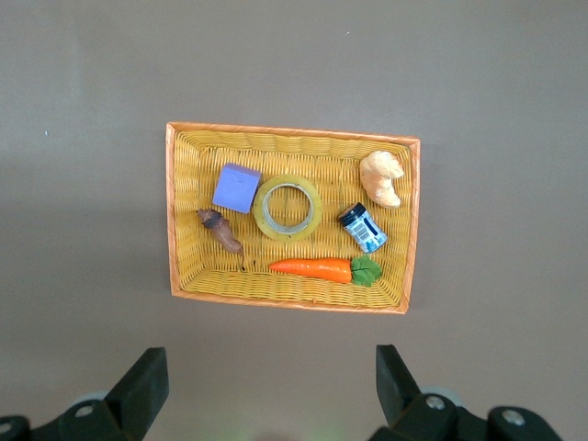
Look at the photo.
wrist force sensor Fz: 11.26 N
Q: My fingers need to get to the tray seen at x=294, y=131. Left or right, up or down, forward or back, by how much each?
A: You'd move 1.2 cm right, 15.2 cm up and 39.6 cm forward.
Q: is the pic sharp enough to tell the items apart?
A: Yes, the items are in clear enough focus to tell apart.
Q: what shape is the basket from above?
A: The basket is roughly rectangular.
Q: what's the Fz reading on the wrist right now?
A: 11.26 N
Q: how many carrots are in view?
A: There is one carrot.
